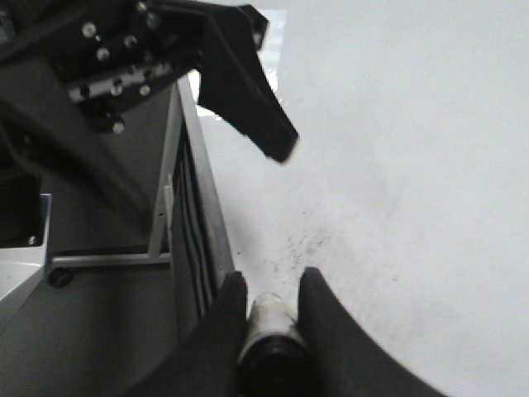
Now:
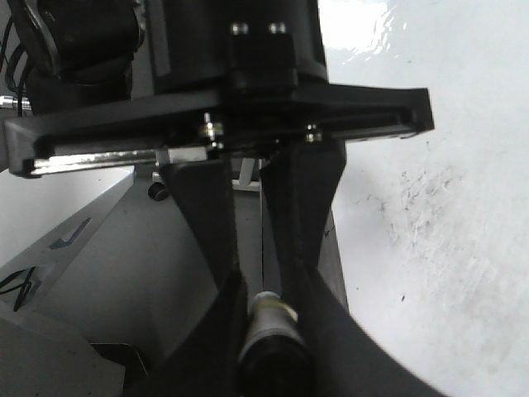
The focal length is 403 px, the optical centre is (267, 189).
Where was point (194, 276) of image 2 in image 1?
[112, 362]
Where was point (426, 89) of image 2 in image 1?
moved
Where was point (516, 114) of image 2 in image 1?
[360, 187]
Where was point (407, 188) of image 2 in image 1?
[292, 251]
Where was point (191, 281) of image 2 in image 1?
[109, 368]
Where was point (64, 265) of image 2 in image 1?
out of view
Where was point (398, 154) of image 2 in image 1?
[284, 223]
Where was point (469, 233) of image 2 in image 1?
[338, 281]
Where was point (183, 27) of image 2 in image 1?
moved
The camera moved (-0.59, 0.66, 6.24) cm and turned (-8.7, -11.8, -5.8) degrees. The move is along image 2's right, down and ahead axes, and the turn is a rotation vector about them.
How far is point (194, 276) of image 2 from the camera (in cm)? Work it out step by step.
Same point in image 1: (112, 362)
Lens distortion: small
Corrected for the turn = (112, 362) rotated by (8.7, 11.8, 5.8) degrees = (195, 275)
Shift in x = 195 - 194 = 1 px, too small to triangulate
Depth by eye ≈ 117.6 cm
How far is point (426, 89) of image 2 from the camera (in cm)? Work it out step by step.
Same point in image 1: it moved, so can't triangulate
Depth by eye ≈ 17.4 cm
